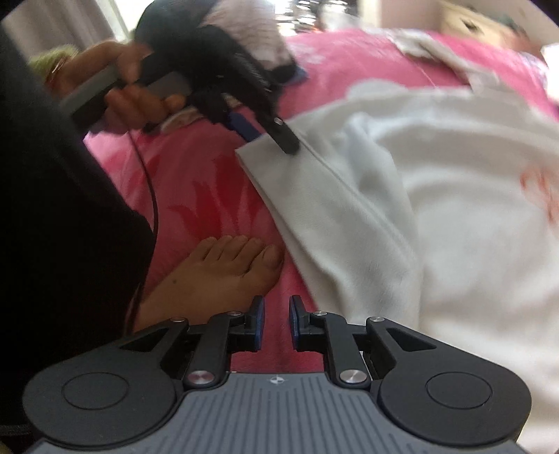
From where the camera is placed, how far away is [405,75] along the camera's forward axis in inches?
11.78

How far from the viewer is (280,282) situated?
19.3cm

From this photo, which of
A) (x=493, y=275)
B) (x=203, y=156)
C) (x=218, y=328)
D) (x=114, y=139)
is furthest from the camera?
(x=114, y=139)

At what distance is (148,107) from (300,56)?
0.319 meters

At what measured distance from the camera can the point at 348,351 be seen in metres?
0.067

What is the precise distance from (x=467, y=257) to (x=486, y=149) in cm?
12.6

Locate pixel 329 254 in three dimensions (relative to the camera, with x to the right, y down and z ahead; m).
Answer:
(0.035, 0.011, 0.173)

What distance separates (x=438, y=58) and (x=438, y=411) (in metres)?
0.498

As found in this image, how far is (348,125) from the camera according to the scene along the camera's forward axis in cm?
22.6

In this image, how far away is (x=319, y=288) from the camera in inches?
6.71

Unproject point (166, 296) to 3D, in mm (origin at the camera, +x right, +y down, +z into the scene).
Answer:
(-93, 50, 199)

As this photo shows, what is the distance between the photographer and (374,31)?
1.392 ft

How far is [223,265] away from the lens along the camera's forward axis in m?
0.210

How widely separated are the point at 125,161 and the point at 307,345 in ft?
1.093

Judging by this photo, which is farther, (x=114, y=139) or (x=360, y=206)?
(x=114, y=139)

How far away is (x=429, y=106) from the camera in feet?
0.782

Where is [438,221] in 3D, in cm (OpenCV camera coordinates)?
(11.9, -1.1, 16.6)

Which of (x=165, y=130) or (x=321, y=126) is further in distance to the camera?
(x=165, y=130)

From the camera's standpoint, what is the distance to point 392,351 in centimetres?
6.4

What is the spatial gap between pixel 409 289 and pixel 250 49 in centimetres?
30.0

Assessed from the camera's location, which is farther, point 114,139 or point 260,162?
point 114,139

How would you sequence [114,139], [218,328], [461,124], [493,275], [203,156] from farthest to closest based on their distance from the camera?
1. [114,139]
2. [203,156]
3. [461,124]
4. [493,275]
5. [218,328]

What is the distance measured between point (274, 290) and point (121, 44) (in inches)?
9.13
